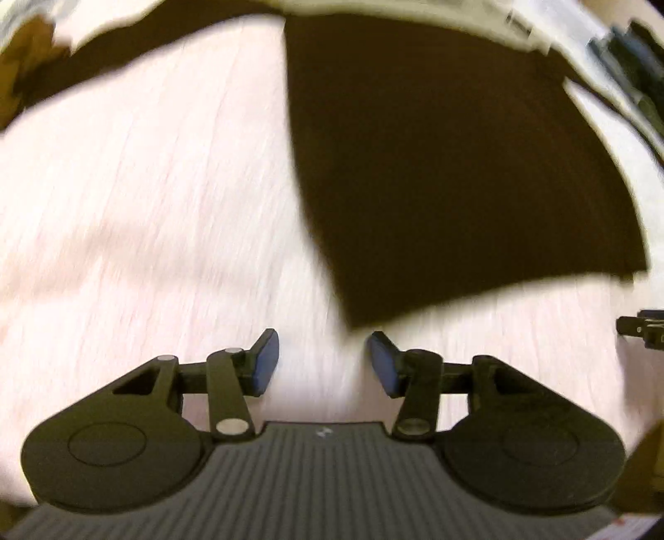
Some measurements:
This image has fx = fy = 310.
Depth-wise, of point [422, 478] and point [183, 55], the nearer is point [422, 478].
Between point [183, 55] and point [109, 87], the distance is 9.5 cm.
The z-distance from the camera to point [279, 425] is 6.3 cm.
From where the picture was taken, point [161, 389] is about 7.4 cm away.
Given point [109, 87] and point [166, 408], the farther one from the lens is point [109, 87].
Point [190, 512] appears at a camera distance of 3.6 cm.
